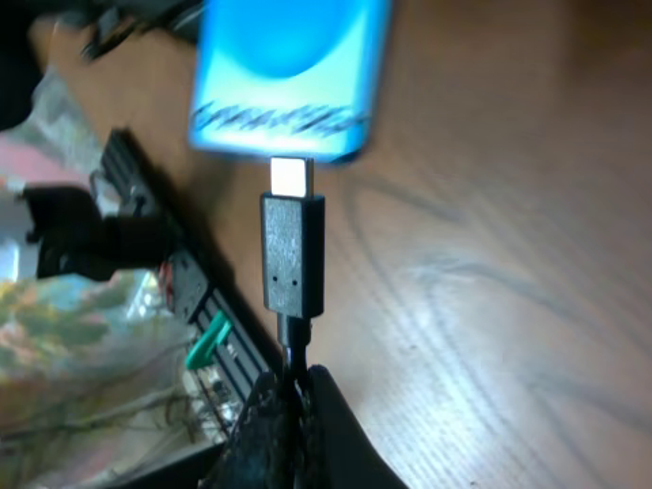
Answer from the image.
What is the true 3D distance from the surface at x=139, y=127 to the surface at x=567, y=285? 0.517 m
What is the true 3D distance from the surface at x=565, y=261 to the surface at x=98, y=395? 1.574 m
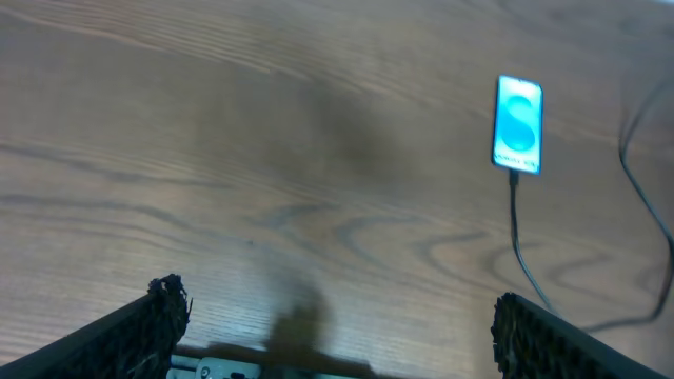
What is the true 3D distance from the surface at x=185, y=272 to the surface at x=137, y=279? 0.056 m
What is the true 3D distance from the surface at x=224, y=170 to the surface at x=147, y=272? 0.155 m
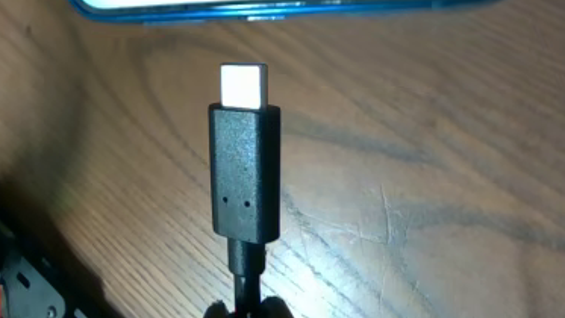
What is the true 3D distance from the surface at x=56, y=138 to the surface at x=203, y=283? 0.166 m
What is the true 3D distance from the surface at x=426, y=308 to the surface at x=409, y=258? 0.026 m
